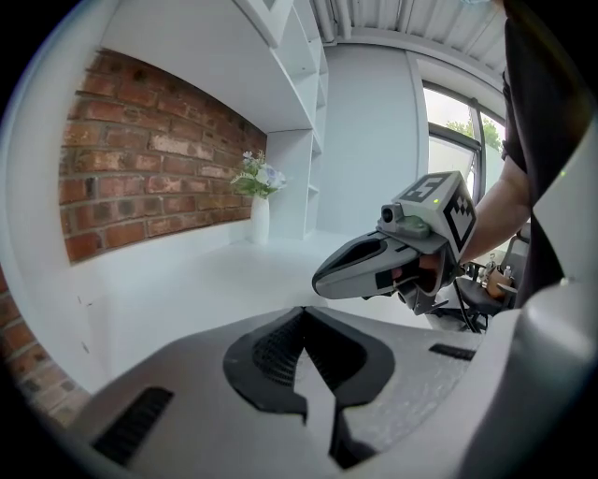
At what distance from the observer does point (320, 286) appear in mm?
138

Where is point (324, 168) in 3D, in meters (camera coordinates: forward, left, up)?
(0.857, -0.153, 0.451)

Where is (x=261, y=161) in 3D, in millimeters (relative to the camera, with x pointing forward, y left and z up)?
(442, 138, 265)

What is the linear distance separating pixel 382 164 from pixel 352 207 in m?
0.380

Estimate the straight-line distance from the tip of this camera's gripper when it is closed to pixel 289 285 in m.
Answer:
0.202

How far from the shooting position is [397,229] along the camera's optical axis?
14.0 cm

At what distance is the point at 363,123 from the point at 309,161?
0.622m

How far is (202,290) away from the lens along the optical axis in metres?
0.243

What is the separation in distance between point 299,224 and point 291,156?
31.3 cm

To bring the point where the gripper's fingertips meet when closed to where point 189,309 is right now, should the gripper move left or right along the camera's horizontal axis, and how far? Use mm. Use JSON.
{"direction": "left", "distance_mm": 200}

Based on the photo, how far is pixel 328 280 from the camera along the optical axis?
5.29 inches

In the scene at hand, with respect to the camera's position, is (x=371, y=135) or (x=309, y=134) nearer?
(x=309, y=134)

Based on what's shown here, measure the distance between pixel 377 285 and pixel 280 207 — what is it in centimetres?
59.3

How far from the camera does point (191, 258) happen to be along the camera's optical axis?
35.5 centimetres

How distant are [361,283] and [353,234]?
86.5 centimetres

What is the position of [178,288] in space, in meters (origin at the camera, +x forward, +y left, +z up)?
(0.230, 0.255, -0.106)

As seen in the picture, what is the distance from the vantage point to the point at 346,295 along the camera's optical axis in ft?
0.427

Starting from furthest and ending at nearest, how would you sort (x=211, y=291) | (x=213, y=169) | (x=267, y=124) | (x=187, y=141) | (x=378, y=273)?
(x=267, y=124) > (x=213, y=169) > (x=187, y=141) > (x=211, y=291) > (x=378, y=273)

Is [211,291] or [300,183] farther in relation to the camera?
[300,183]

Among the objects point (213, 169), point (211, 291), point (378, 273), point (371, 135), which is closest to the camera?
point (378, 273)

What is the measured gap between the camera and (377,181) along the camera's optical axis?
85.4 cm

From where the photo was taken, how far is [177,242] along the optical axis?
31.1 centimetres

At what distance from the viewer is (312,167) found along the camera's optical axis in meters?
0.828

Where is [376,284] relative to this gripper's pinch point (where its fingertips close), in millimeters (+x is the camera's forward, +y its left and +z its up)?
(9, -62, 10)

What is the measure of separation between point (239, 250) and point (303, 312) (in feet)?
1.395

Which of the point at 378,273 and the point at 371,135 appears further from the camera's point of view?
the point at 371,135

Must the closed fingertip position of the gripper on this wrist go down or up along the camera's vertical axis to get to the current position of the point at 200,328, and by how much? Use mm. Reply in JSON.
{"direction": "down", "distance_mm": 81}
